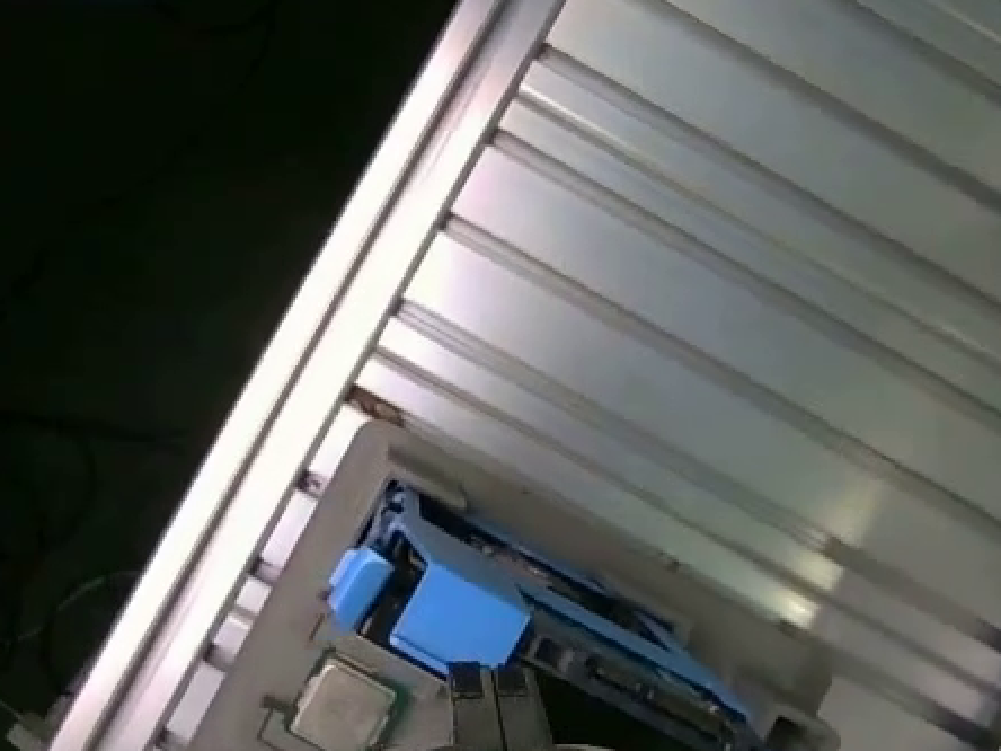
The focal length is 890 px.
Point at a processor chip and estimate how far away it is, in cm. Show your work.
Position in the image: (341, 709)
Edges: (305, 690), (382, 733)
Size in pixels = √((382 - 305)² + (733 - 690)²) = 88 px
Actual size ≈ 3.4 cm
Distance from the camera = focal length · actual size / size in pixels = 890 · 3.4 / 88 = 34.4 cm
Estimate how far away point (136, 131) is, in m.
1.20
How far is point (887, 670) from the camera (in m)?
0.37
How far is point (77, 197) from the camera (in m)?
1.19
